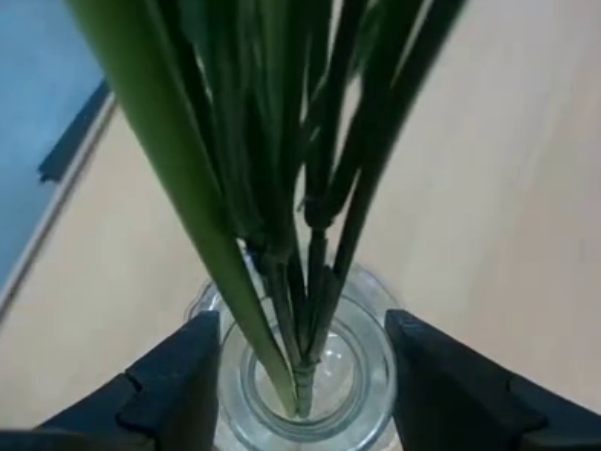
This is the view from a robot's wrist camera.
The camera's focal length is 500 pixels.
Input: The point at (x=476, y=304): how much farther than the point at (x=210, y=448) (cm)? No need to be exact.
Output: 27
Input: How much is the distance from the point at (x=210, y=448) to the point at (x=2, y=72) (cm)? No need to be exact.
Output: 139
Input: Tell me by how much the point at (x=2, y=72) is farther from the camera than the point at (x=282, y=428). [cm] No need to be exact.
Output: 108
